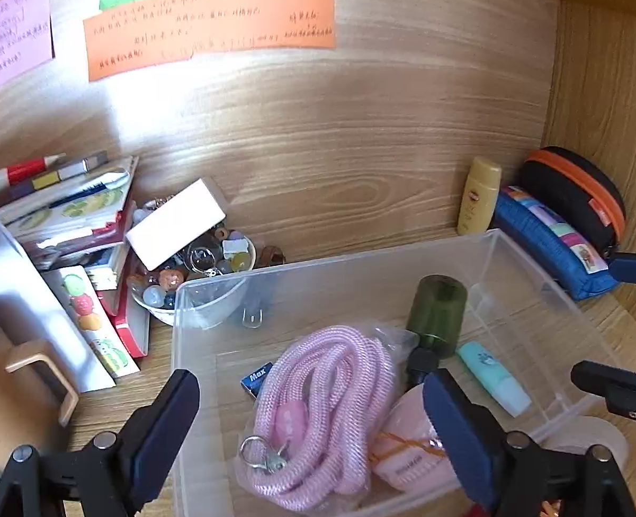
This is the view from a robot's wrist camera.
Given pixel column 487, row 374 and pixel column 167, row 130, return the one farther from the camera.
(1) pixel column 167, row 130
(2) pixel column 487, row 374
1
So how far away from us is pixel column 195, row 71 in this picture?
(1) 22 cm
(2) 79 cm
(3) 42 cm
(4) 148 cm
1
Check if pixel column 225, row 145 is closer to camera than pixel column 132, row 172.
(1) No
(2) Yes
1
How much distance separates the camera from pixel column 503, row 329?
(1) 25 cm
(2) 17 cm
1
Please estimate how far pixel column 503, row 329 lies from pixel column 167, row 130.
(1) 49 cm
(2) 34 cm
2
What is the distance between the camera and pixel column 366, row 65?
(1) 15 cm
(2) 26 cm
2
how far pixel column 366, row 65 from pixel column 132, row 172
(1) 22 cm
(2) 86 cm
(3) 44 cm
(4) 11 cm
1
